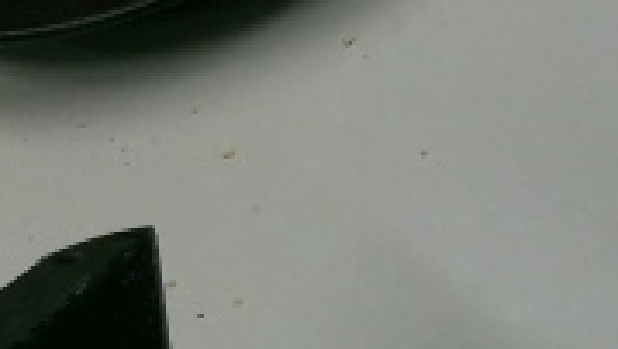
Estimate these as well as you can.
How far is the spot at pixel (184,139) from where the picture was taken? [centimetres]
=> 18.1
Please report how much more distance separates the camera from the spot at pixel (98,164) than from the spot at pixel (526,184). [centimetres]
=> 4.6
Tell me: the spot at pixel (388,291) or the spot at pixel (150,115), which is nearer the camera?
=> spot at pixel (388,291)
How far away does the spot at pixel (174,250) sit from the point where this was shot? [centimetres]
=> 16.2
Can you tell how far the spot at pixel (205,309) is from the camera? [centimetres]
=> 15.0
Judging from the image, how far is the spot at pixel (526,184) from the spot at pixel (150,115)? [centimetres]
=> 9.4
